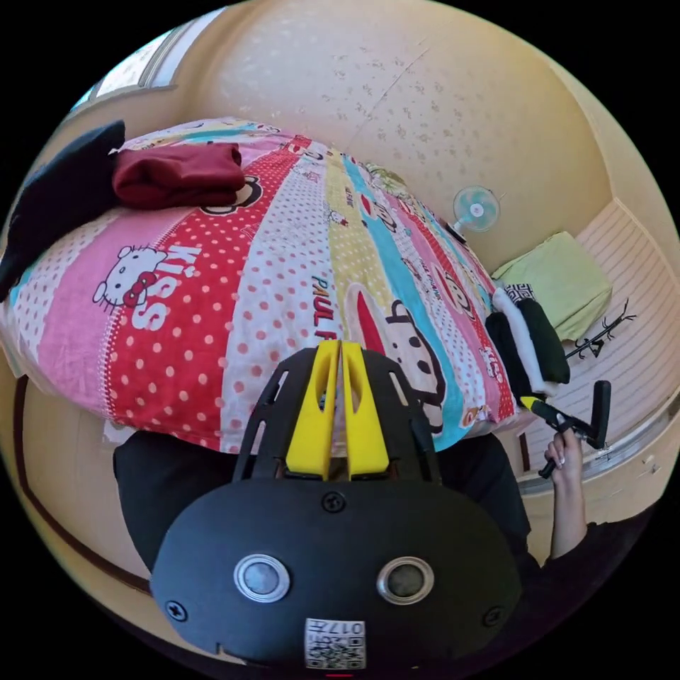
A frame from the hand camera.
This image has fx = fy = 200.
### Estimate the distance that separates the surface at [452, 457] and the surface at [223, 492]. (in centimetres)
The distance is about 51.0 cm.

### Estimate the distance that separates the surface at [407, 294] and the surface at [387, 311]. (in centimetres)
The distance is about 10.4 cm.

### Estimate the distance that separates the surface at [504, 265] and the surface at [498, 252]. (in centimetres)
The distance is about 19.7 cm.

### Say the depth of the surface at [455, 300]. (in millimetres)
It's roughly 506 mm from the lens.

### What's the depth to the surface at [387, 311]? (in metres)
The surface at [387, 311] sits about 0.277 m away.

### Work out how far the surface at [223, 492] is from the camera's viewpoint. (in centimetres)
Maybe 4.4 cm.

